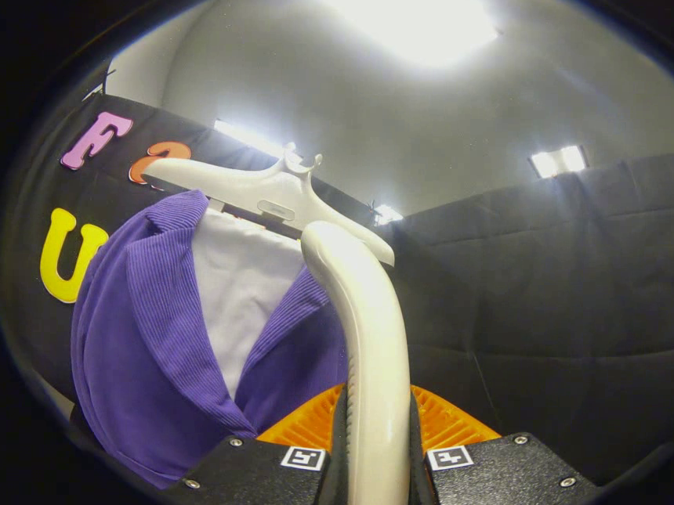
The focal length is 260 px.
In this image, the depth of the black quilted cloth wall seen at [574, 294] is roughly 37.3 cm.
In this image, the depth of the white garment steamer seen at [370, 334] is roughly 11.7 cm.
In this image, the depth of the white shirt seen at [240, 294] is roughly 25.6 cm.
